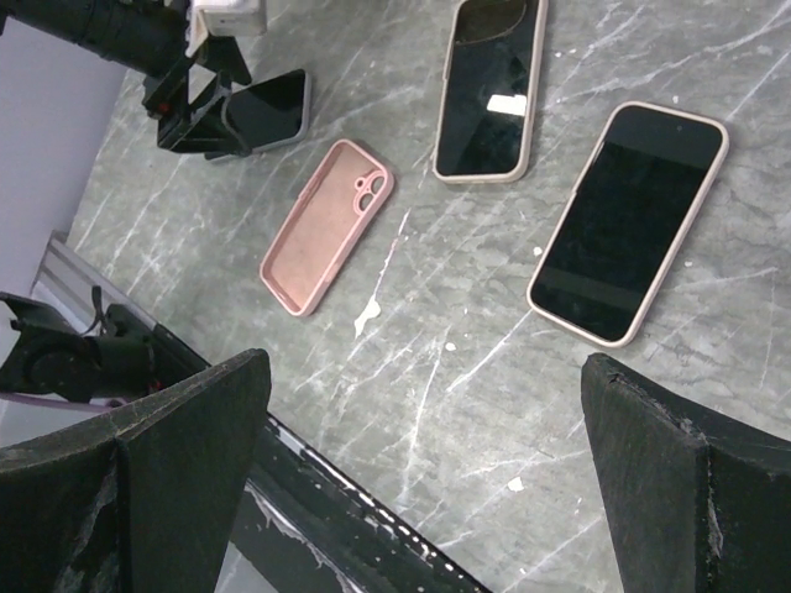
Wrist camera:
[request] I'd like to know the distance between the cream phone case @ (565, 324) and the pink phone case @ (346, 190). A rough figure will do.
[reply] Just about 0.23m.
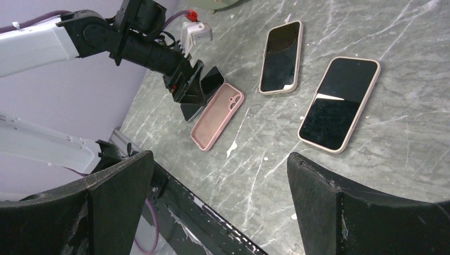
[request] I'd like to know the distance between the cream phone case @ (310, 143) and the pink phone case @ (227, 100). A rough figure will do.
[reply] Just about 0.22m.
